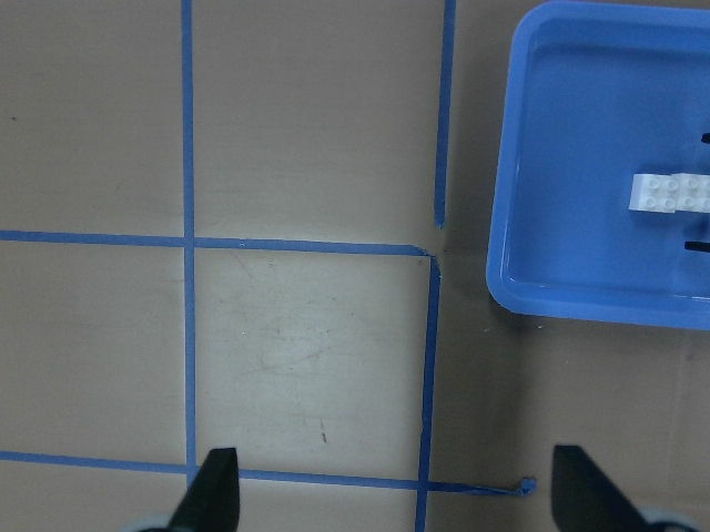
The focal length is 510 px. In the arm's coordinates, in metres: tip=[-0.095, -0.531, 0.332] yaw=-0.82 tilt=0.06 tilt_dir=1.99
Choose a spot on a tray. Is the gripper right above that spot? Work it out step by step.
Tray: at (578, 166)
Spot straight below the gripper: (393, 293)
Error right in the picture ≈ 0.171 m
Error up in the picture ≈ 0.116 m
Picture right, in the arm's axes = (cos(yaw), sin(yaw)) = (cos(-0.82), sin(-0.82)) = (0.682, -0.731)
Picture up, in the arm's axes = (-sin(yaw), cos(yaw)) = (0.731, 0.682)
Move = error right · picture right + error up · picture up = 0.171 · (0.682, -0.731) + 0.116 · (0.731, 0.682) = (0.201, -0.046) m
Target = tip + move = (-0.095, -0.531) + (0.201, -0.046) = (0.106, -0.577) m
Length of the move = √(0.201² + (-0.046)²) = 0.206 m
Lined up (within 0.02 m)? 0.206 ≥ 0.02, so no
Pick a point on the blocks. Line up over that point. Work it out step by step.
Blocks: at (671, 193)
Spot straight below the gripper: (393, 293)
Error right in the picture ≈ 0.245 m
Error up in the picture ≈ 0.088 m
Picture right, in the arm's axes = (cos(yaw), sin(yaw)) = (cos(-0.82), sin(-0.82)) = (0.682, -0.731)
Picture up, in the arm's axes = (-sin(yaw), cos(yaw)) = (0.731, 0.682)
Move = error right · picture right + error up · picture up = 0.245 · (0.682, -0.731) + 0.088 · (0.731, 0.682) = (0.231, -0.119) m
Target = tip + move = (-0.095, -0.531) + (0.231, -0.119) = (0.136, -0.650) m
Length of the move = √(0.231² + (-0.119)²) = 0.260 m
Lined up to begin with (within 0.02 m)? 0.260 ≥ 0.02, so no
